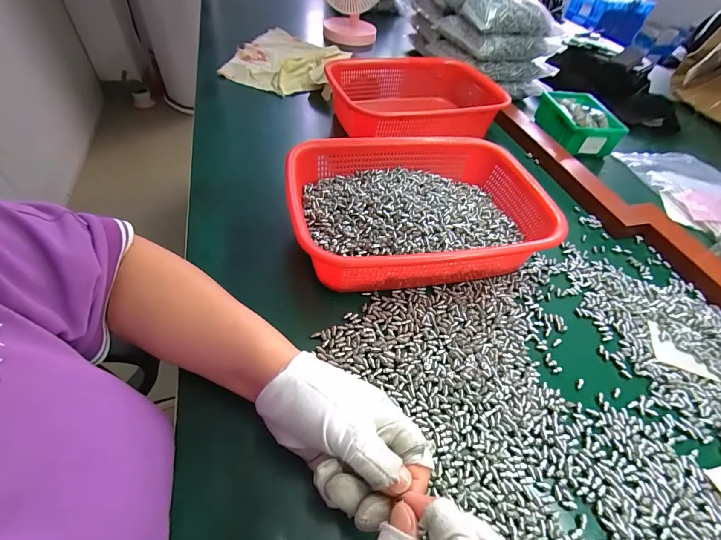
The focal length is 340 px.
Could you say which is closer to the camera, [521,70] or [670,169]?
[670,169]

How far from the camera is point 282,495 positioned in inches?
9.71

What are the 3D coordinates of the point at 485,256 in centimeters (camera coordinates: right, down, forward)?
(11.7, -1.2, 32.0)

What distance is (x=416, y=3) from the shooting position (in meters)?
0.792

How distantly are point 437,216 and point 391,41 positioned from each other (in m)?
0.885

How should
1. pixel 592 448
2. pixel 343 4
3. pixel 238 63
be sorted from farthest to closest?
pixel 343 4
pixel 238 63
pixel 592 448

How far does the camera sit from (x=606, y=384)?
1.050 ft

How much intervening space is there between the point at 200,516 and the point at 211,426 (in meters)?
0.062

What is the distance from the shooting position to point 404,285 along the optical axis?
0.360 m

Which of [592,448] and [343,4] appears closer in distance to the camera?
[592,448]

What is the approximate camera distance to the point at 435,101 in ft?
2.304

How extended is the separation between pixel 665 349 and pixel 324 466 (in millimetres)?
367

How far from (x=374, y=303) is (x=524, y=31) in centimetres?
63.7

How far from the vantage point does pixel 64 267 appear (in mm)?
232

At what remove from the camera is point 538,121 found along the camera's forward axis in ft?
2.199

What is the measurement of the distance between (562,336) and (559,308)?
0.119 feet

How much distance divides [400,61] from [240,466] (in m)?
0.680

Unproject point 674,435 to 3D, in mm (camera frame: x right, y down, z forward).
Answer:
(270, 143, 294)

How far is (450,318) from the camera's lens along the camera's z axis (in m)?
0.350

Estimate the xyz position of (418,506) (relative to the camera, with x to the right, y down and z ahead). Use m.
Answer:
(0.030, 0.123, 0.177)

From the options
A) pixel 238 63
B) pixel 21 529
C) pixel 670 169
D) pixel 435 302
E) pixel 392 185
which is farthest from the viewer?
pixel 238 63

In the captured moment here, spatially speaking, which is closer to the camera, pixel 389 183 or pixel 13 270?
pixel 13 270

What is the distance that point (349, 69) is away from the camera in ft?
1.991
